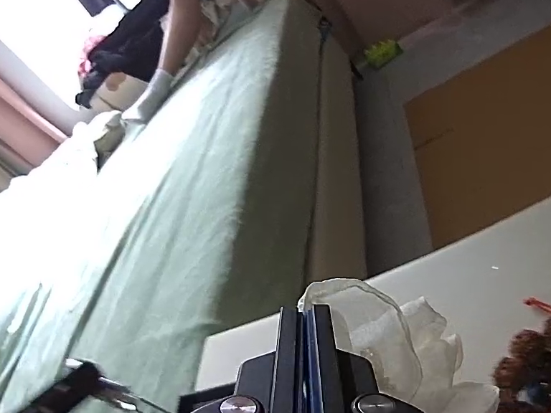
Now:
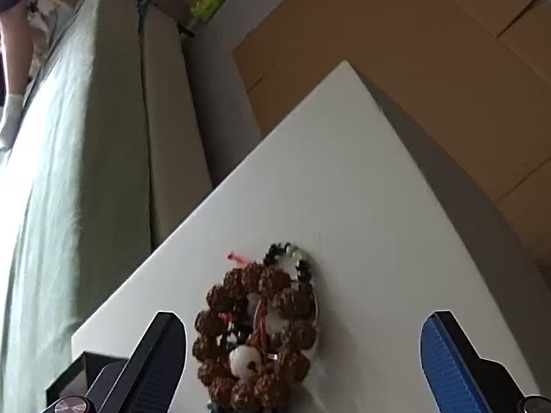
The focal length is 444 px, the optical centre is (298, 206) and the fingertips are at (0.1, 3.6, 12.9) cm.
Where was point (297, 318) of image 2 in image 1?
out of view
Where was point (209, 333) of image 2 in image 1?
[514, 387]
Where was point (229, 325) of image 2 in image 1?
[543, 381]
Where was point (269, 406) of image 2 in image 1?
out of view
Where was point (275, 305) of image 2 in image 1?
out of view
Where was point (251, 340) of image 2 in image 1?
out of view
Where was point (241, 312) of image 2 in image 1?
[548, 369]
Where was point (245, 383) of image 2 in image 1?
out of view
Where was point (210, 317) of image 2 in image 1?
[519, 368]
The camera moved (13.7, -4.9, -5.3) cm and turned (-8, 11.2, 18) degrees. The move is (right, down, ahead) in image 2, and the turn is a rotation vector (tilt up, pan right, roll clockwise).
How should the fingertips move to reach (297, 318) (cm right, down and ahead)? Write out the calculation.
In image 1: out of view, so can't triangulate
Estimated depth ≈ 23.0 cm
Right of the camera = (x − centre x) × depth / focal length = (297 − 298) × 23.0 / 444 = -0.1 cm
Down from the camera = (y − centre y) × depth / focal length = (318 − 206) × 23.0 / 444 = 5.8 cm
From the fingertips = (right, down, depth) − fingertips = (-0.1, 5.8, 23.0) − (0.1, 3.6, 12.9) = (-0.2, 2.2, 10.1) cm
Would the fingertips close on that exact spot? no
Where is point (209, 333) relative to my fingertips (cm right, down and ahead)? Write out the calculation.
In image 1: (514, 387)
Lens distortion: too large to triangulate
Estimated depth ≈ 25.8 cm
Right of the camera ≈ -5.4 cm
Down from the camera ≈ 7.7 cm
From the fingertips = (right, down, depth) − fingertips = (-5.4, 7.7, 25.8) − (0.1, 3.6, 12.9) = (-5.5, 4.1, 12.9) cm
Would the fingertips close on that exact spot? no
